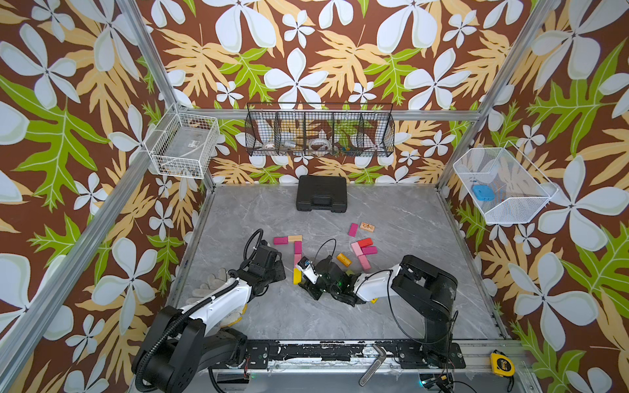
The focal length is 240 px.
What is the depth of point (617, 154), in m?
0.522
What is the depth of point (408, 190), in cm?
121.7
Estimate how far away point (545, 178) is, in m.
0.682
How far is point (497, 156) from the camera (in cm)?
86.4
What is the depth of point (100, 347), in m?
0.612
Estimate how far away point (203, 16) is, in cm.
71.5
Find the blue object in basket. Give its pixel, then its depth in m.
(481, 193), 0.837 m
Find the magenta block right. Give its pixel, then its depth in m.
(366, 250), 1.026 m
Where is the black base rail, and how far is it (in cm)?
(257, 354), 75.4 cm
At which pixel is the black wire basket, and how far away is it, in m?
(288, 128), 1.008 m
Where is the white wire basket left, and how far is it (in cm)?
(179, 144), 86.4 cm
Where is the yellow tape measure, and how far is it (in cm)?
(501, 365), 72.1 cm
